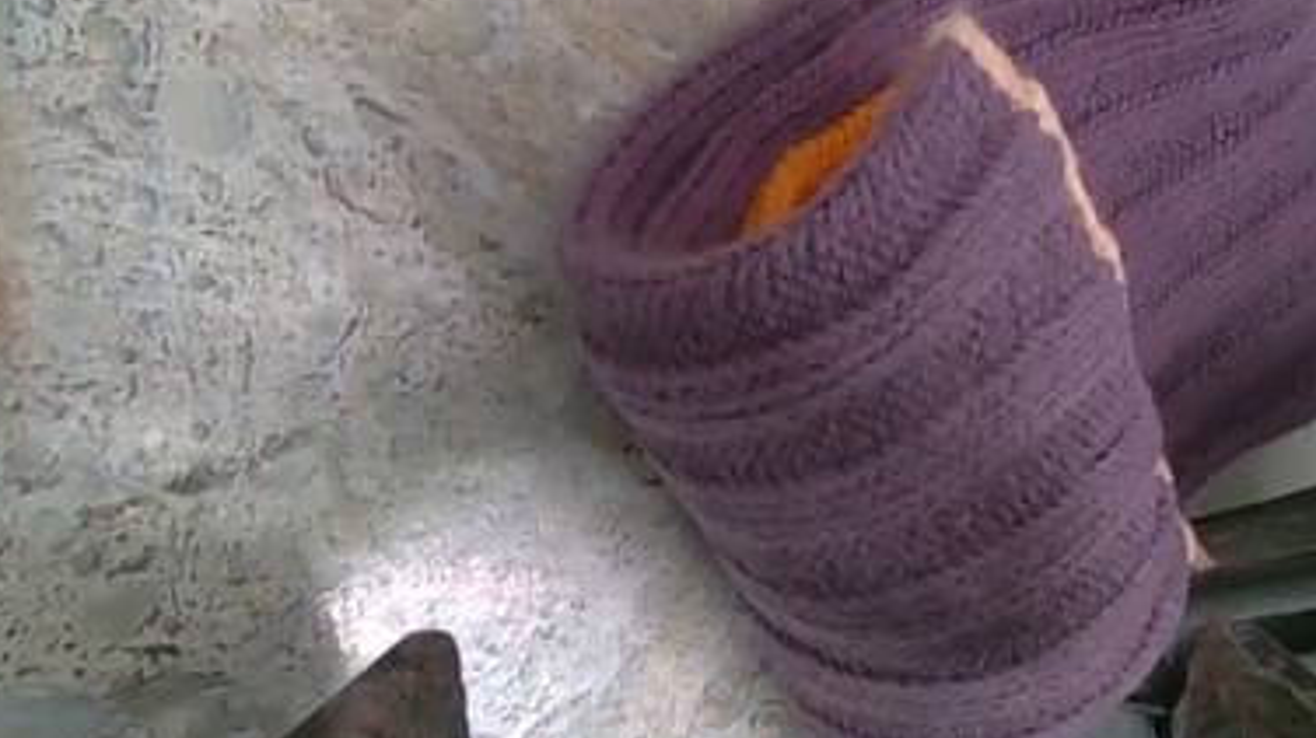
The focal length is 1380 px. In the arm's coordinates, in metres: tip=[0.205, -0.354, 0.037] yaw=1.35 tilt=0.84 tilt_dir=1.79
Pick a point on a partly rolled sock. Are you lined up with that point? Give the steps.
Partly rolled sock: at (922, 382)
Spot straight below the gripper: (580, 582)
Gap right in the picture ≈ 0.006 m
Gap up in the picture ≈ 0.022 m
Picture right, in the arm's axes = (cos(yaw), sin(yaw)) = (cos(1.35), sin(1.35)) = (0.219, 0.976)
Picture up, in the arm's axes = (-sin(yaw), cos(yaw)) = (-0.976, 0.219)
Move = gap right × picture right + gap up × picture up = 0.006 × (0.219, 0.976) + 0.022 × (-0.976, 0.219) = (-0.020, 0.011) m
New position = tip + move = (0.205, -0.354) + (-0.020, 0.011) = (0.185, -0.343) m
Distance to move = √((-0.020)² + 0.011²) = 0.023 m
Lined up (within 0.02 m)? 0.023 ≥ 0.02, so no
